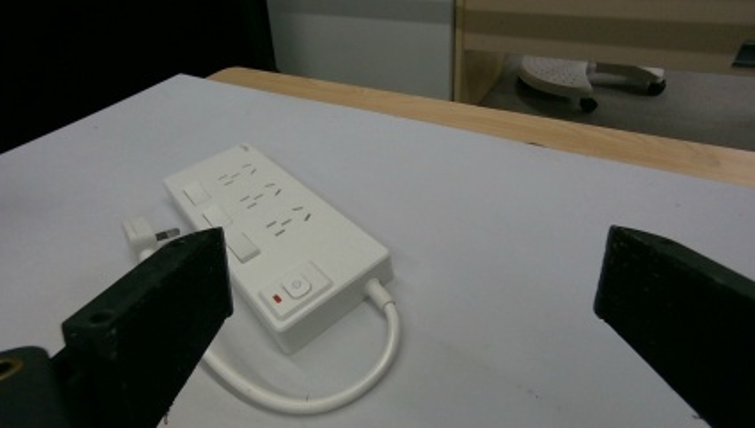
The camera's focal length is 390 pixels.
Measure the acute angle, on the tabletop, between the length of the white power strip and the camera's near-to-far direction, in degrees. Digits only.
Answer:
36
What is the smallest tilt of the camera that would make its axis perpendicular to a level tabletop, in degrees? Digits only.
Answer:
49
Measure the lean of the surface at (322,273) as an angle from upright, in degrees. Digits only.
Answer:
85
